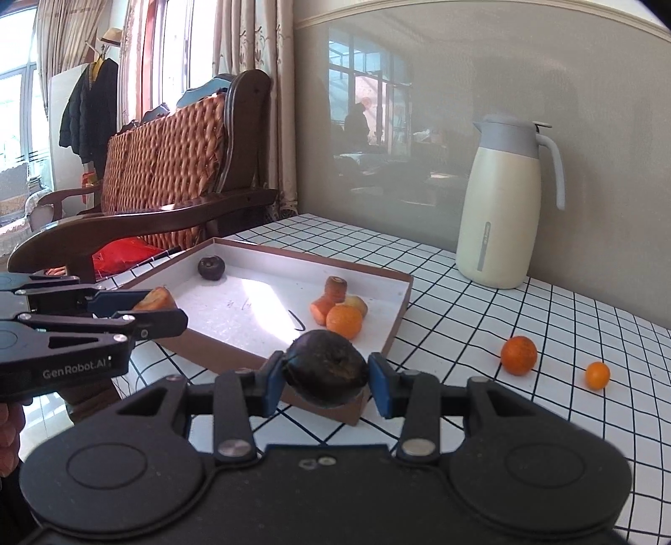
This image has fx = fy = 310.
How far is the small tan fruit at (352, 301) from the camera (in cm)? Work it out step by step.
Physical size ~ 3.1 cm
Edges: (345, 297), (367, 310)
Size in the image = sqrt((367 - 345)**2 + (310 - 297)**2) = 26 px
Distance from the camera = focal length * physical size / size in the image = 310 * 3.1 / 26 = 37.0 cm
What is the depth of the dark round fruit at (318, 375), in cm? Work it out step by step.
Physical size ~ 3.2 cm
Edges: (300, 395), (350, 342)
Size in the image = sqrt((350 - 300)**2 + (395 - 342)**2) = 73 px
Distance from the camera = focal length * physical size / size in the image = 310 * 3.2 / 73 = 13.6 cm
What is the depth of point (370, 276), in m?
0.405
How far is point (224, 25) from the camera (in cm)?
67.5
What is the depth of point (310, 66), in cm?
66.3
